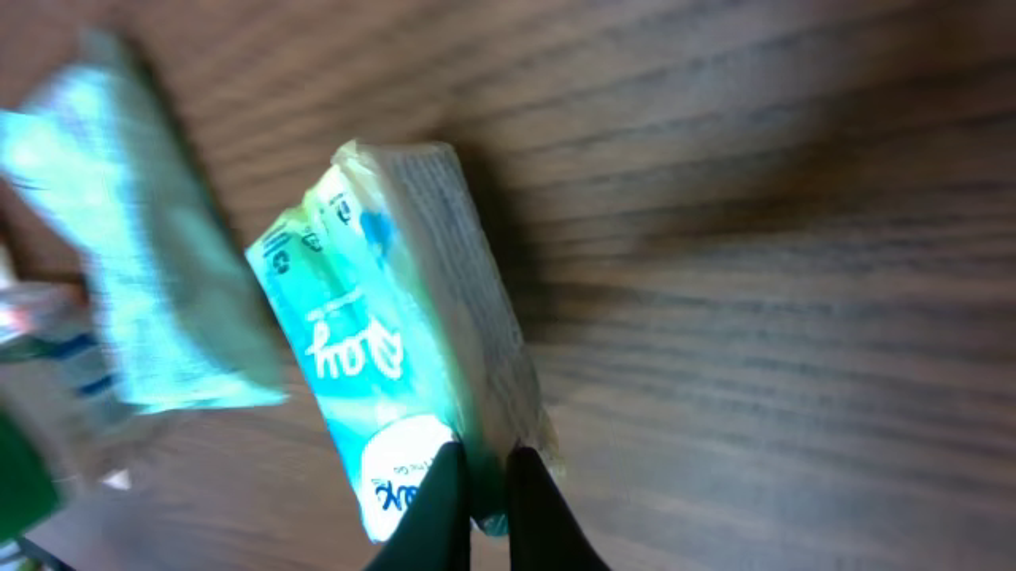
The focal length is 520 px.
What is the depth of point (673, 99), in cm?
9.5
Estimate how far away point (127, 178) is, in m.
0.149
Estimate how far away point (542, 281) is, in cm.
12.6
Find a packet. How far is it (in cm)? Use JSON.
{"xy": [372, 262], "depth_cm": 9.0}
